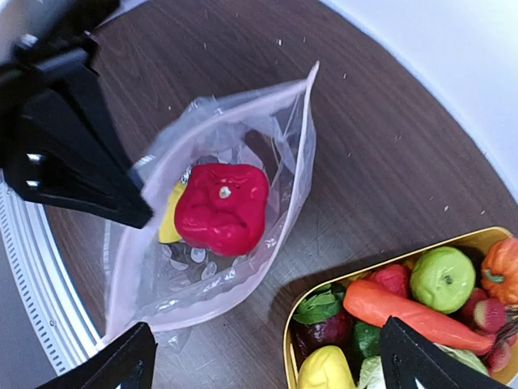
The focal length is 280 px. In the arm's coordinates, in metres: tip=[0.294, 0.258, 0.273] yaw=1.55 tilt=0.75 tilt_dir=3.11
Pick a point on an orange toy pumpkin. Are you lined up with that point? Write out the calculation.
Orange toy pumpkin: at (497, 257)
Spot straight below the gripper: (266, 301)
Error right in the image: about 0.258 m
Error up in the image: about 0.022 m
Image right, in the arm's axes = (cos(yaw), sin(yaw)) = (cos(1.55), sin(1.55)) = (0.021, 1.000)
Image up, in the arm's axes = (-sin(yaw), cos(yaw)) = (-1.000, 0.021)
Move = error right * image right + error up * image up = 0.258 * (0.021, 1.000) + 0.022 * (-1.000, 0.021) = (-0.017, 0.258) m
Target = tip + move = (0.294, 0.258) + (-0.017, 0.258) = (0.277, 0.516) m
Distance to move = sqrt((-0.017)^2 + 0.258^2) = 0.259 m
Lined up (within 0.02 m)? 0.259 >= 0.02, so no
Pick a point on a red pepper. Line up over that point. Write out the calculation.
Red pepper: at (220, 212)
Spot straight below the gripper: (266, 301)
Error right in the image: about -0.033 m
Error up in the image: about 0.073 m
Image right, in the arm's axes = (cos(yaw), sin(yaw)) = (cos(1.55), sin(1.55)) = (0.021, 1.000)
Image up, in the arm's axes = (-sin(yaw), cos(yaw)) = (-1.000, 0.021)
Move = error right * image right + error up * image up = -0.033 * (0.021, 1.000) + 0.073 * (-1.000, 0.021) = (-0.074, -0.031) m
Target = tip + move = (0.294, 0.258) + (-0.074, -0.031) = (0.220, 0.227) m
Distance to move = sqrt((-0.074)^2 + (-0.031)^2) = 0.080 m
Lined up before the move (within 0.02 m)? 0.080 >= 0.02, so no
